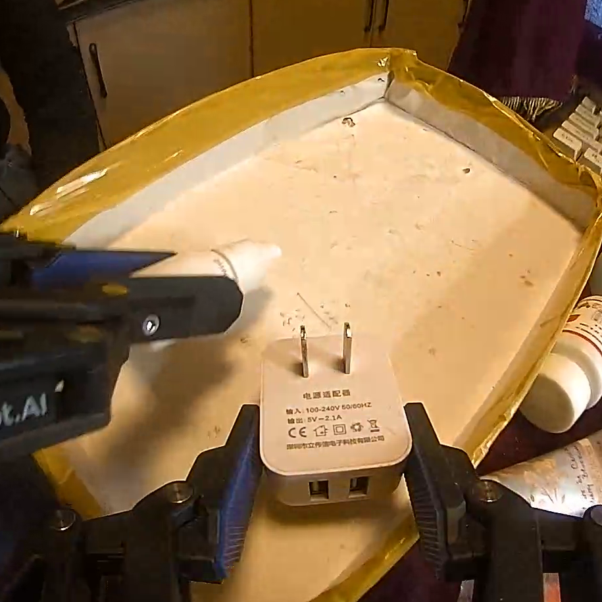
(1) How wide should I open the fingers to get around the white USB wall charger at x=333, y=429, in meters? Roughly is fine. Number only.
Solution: 0.04
